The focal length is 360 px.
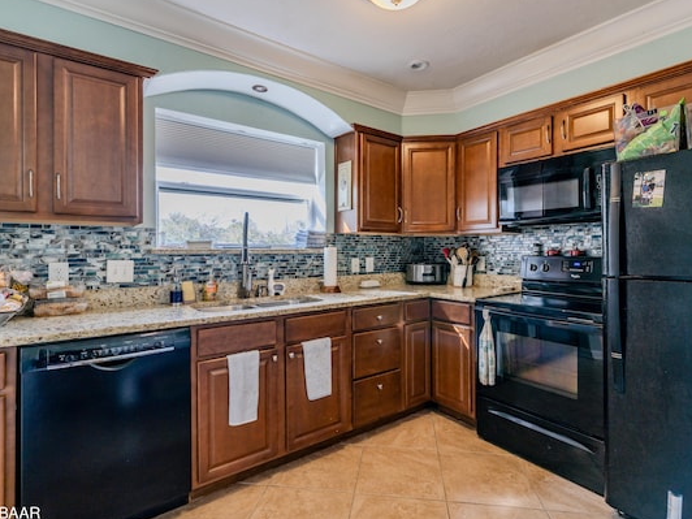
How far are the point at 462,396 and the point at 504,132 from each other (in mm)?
1992

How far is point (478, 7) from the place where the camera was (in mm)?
2025

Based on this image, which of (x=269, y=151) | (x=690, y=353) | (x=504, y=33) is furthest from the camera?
(x=269, y=151)

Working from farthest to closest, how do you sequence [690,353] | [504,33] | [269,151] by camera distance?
[269,151] → [504,33] → [690,353]

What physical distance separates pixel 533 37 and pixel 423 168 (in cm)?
116

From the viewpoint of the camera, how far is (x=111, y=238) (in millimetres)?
2101

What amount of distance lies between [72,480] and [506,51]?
3389 mm

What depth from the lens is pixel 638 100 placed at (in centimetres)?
211

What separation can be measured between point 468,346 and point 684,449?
1218mm

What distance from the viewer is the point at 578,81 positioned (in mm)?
2422

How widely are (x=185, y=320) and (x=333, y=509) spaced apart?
3.86 ft

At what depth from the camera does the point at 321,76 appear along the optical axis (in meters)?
2.67

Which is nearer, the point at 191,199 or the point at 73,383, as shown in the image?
the point at 73,383

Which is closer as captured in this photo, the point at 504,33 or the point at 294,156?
the point at 504,33

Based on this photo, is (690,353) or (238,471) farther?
(238,471)

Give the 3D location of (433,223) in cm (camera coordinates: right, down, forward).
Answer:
(75, -31, 309)

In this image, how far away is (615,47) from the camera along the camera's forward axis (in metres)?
2.23

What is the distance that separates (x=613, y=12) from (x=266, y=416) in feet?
9.96

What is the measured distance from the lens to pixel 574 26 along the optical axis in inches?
87.3

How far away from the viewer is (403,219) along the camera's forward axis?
3135 millimetres

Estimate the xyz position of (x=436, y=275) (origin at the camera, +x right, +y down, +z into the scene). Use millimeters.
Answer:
(809, 138, 3234)

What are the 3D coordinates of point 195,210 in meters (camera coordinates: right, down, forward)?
(-1.03, -0.34, 2.51)

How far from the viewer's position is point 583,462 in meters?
1.91
